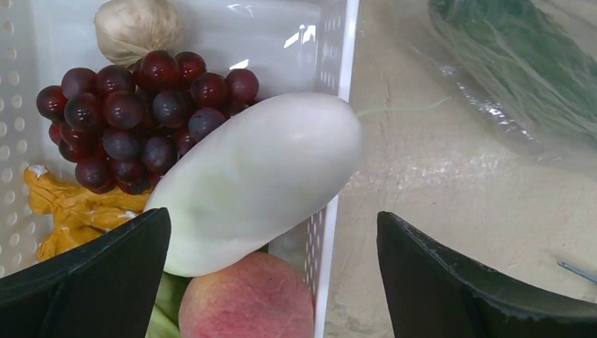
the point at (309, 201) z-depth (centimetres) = 16.7
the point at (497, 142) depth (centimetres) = 28.5
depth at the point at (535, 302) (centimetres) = 6.7
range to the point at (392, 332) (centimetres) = 33.3
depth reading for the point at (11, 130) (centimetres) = 24.1
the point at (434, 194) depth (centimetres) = 29.7
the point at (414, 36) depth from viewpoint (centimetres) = 26.2
